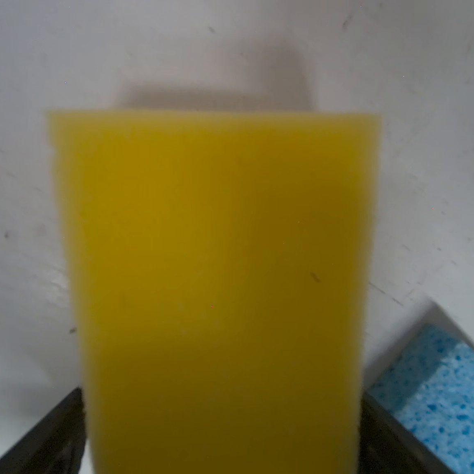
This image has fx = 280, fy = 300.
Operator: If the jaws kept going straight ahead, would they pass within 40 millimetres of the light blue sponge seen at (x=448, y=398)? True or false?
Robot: false
